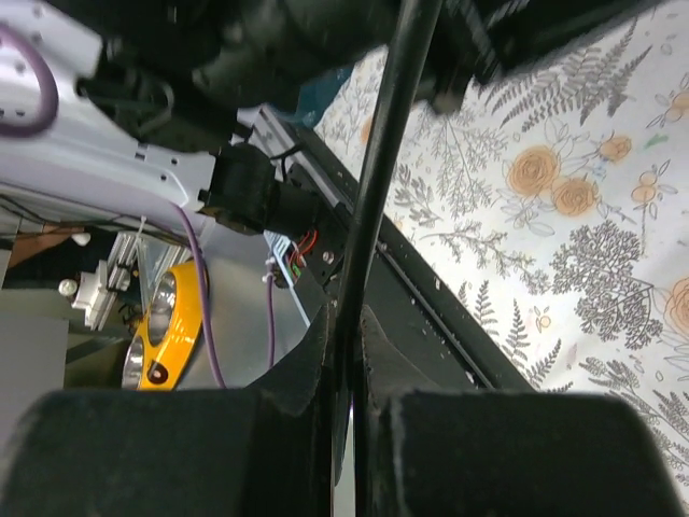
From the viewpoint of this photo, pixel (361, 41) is 15.5cm away.
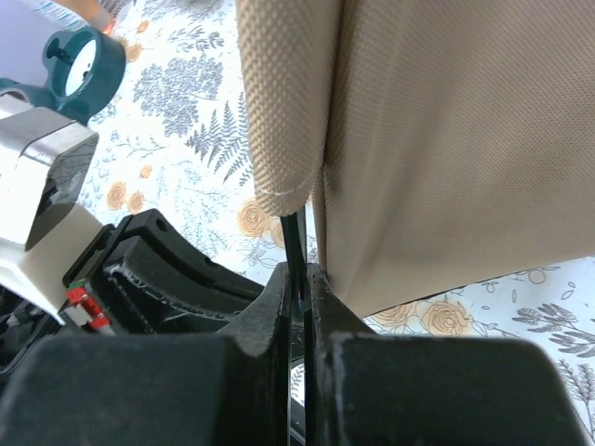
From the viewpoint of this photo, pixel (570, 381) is 21.4cm away.
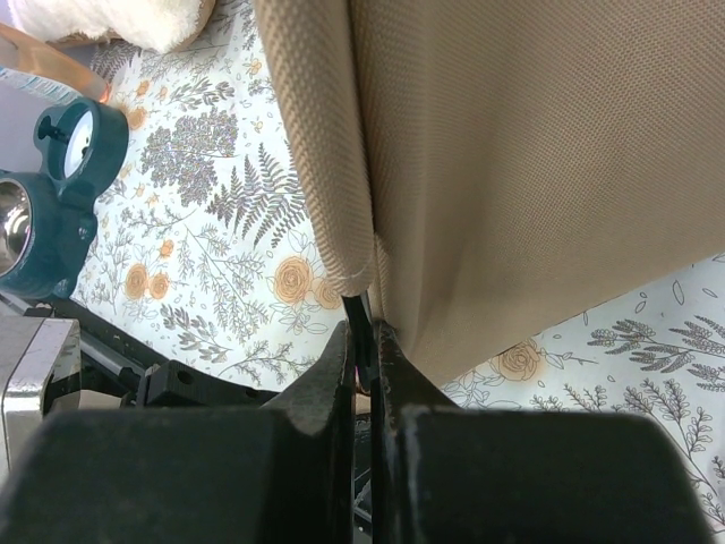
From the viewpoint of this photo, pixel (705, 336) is 22.8cm away.
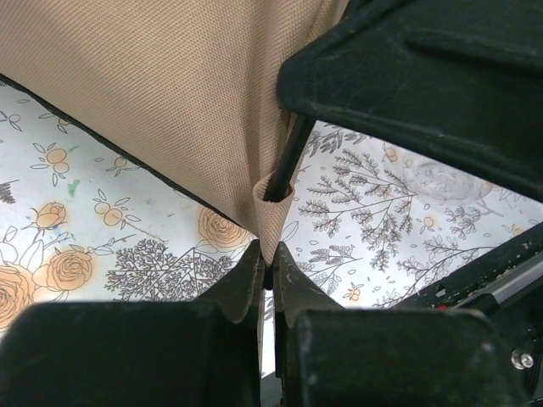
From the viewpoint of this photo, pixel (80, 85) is 13.3cm away.
